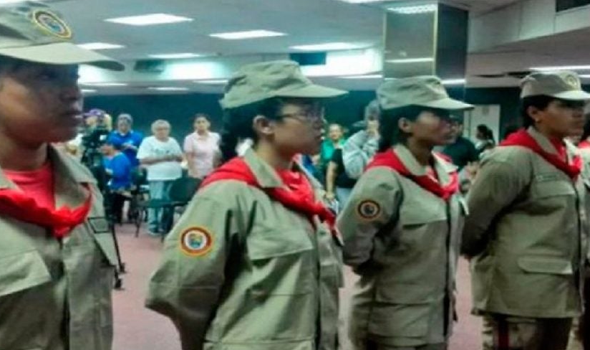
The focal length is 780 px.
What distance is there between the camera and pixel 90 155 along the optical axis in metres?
6.42

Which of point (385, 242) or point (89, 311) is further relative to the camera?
point (385, 242)

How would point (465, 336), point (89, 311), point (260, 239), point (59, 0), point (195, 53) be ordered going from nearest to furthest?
point (89, 311) < point (260, 239) < point (465, 336) < point (59, 0) < point (195, 53)

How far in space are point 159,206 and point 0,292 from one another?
6920 mm

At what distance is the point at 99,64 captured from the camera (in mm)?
1433

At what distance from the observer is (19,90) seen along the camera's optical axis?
1.40 meters

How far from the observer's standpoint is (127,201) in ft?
33.0

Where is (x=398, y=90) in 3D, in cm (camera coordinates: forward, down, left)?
(279, -30, -37)

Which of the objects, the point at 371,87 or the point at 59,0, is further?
the point at 371,87

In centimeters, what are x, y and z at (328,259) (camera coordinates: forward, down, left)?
(199, 22, -9)

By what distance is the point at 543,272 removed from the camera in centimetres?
287

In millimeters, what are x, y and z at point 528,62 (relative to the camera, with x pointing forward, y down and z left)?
(10208, -1492, -3093)

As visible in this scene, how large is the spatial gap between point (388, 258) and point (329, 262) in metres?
0.61

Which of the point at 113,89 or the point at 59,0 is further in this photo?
the point at 113,89

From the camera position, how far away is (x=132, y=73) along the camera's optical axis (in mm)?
15474

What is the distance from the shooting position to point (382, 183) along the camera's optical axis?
2564mm

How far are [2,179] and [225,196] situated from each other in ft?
2.06

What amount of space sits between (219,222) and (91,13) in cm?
738

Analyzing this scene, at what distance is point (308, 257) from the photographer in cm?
190

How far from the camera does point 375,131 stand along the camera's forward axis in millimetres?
6526

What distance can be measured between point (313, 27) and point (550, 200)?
701 cm

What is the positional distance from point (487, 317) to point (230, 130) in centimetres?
145

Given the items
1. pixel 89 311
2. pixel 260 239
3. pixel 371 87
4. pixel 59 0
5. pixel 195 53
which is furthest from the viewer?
pixel 371 87
